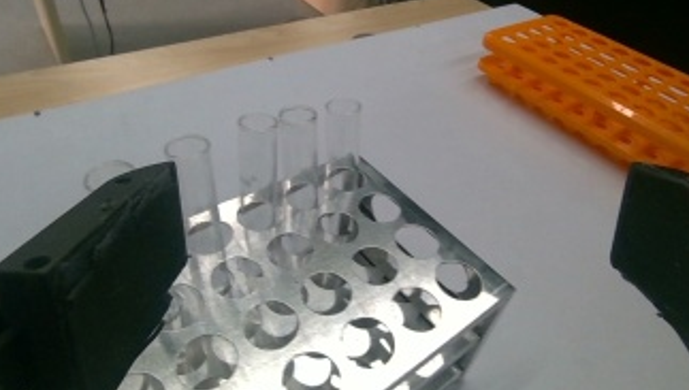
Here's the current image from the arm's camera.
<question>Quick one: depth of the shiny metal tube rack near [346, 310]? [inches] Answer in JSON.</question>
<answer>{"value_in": 6.5}</answer>
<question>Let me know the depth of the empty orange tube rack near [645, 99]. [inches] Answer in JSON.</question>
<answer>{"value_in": 14.5}</answer>
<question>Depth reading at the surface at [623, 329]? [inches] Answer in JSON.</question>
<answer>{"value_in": 10.4}</answer>
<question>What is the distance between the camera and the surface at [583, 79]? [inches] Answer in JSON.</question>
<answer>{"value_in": 15.0}</answer>
